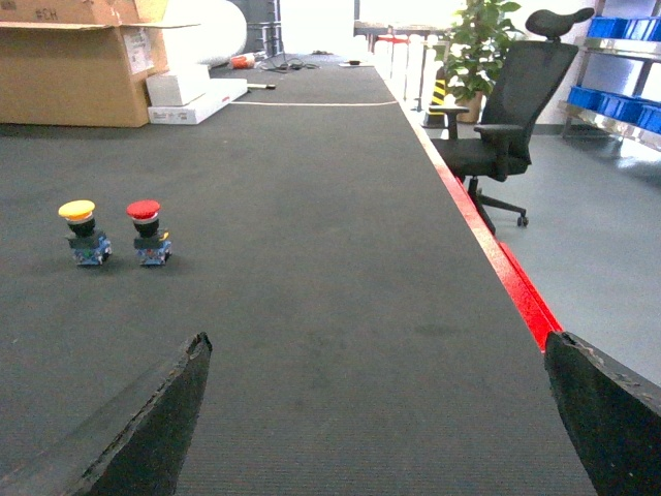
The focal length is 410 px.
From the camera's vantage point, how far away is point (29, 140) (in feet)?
3.334

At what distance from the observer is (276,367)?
387 millimetres

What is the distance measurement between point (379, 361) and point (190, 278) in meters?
0.258

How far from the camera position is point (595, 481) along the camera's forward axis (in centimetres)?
8.2

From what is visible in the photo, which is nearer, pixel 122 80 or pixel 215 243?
pixel 215 243

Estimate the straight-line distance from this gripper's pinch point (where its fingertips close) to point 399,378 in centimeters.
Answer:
29.4

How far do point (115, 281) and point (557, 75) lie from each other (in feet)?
6.971

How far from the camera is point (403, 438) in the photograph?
32.6 cm

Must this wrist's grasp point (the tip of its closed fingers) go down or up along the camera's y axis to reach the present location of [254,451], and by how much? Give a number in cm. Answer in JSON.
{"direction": "down", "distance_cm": 12.5}

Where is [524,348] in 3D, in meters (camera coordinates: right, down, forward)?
(0.187, 0.091, 0.413)

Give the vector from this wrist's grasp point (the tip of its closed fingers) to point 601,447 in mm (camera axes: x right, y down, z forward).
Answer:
(42, 14, -22)

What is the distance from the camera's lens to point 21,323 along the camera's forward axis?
17.10 inches

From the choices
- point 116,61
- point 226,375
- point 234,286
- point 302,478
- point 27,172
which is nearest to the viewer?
point 302,478

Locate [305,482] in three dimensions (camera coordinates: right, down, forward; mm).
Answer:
(-23, 161, 298)

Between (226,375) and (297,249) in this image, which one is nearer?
(226,375)

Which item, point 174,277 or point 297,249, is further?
point 297,249

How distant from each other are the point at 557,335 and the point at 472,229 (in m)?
0.578

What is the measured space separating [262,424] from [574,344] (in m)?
0.293

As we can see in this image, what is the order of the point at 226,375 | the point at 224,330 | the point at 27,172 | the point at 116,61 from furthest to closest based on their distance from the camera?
1. the point at 116,61
2. the point at 27,172
3. the point at 224,330
4. the point at 226,375

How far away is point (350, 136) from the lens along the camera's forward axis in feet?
3.550

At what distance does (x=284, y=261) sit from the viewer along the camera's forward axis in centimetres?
55.0

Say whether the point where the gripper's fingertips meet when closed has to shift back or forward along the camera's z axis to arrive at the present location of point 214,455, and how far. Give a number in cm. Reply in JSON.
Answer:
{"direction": "forward", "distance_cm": 21.2}

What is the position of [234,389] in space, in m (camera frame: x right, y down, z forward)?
(-0.089, 0.115, 0.364)

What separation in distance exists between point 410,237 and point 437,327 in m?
0.209

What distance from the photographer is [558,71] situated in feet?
6.342

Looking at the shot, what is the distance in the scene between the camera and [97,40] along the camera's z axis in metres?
1.016

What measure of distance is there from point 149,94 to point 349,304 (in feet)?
3.285
